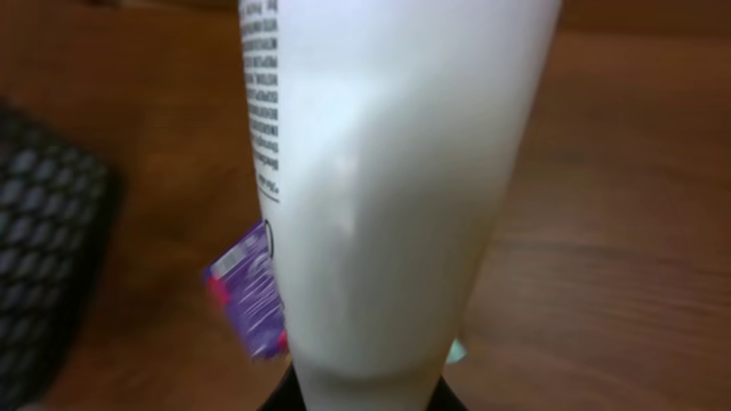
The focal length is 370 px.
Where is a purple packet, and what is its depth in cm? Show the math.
Position in the image: (240, 275)
Endpoints: (233, 247), (256, 358)
Apparent size = √((256 − 233)² + (358 − 247)²) = 113 px
Physical size ≈ 11.7 cm
Depth = focal length × physical size ÷ apparent size = 370 × 11.7 ÷ 113 = 38.3 cm
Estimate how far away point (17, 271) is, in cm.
41.2
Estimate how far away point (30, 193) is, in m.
0.411
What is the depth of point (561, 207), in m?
0.385
